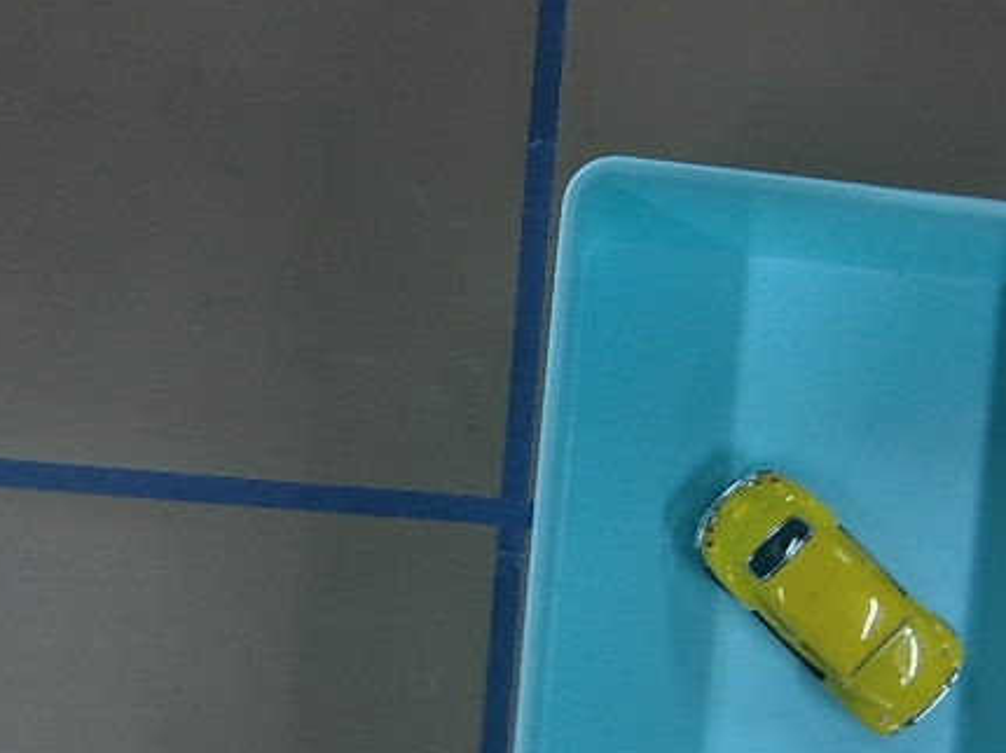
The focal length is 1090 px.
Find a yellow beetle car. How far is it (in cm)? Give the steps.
Pixel: (773, 546)
Endpoints: (721, 495), (935, 705)
Size in the image = √((935 - 721)² + (705 - 495)²) = 300 px
True size ≈ 10.8 cm
Depth = focal length · true size / size in the image = 1090 · 10.8 / 300 = 39.2 cm
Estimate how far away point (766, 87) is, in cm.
40.4
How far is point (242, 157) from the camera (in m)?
0.389
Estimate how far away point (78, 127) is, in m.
0.383
